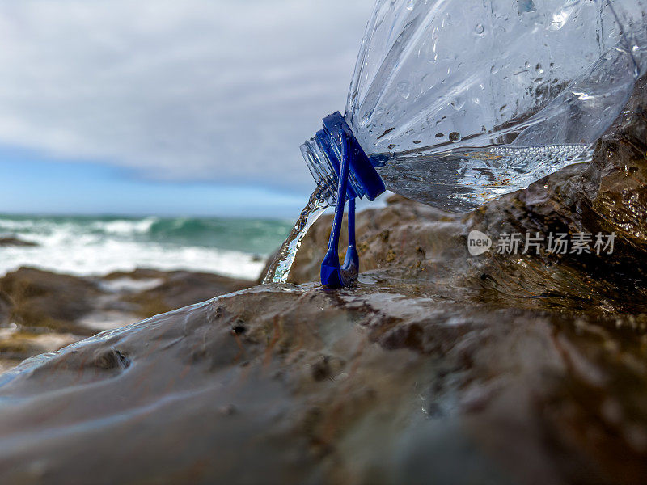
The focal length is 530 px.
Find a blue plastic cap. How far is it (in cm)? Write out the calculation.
Location: (356, 157)
Edge pixels: (326, 116), (377, 196)
Span in the image = sqrt((377 - 326)^2 + (196 - 116)^2) = 95 px
Physical span ≈ 3.9 cm
Distance = focal length * physical span / span in the image = 530 * 3.9 / 95 = 21.8 cm
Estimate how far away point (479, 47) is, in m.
0.233
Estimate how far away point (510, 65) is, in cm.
23.2
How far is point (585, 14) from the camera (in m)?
0.228
